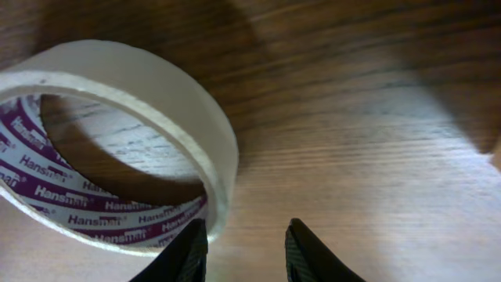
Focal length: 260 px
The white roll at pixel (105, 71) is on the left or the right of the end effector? left
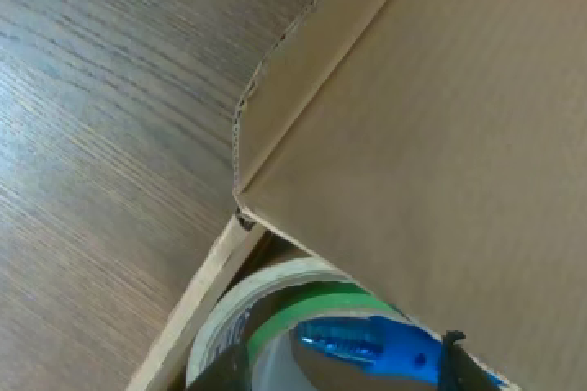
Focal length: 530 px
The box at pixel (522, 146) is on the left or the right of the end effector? right
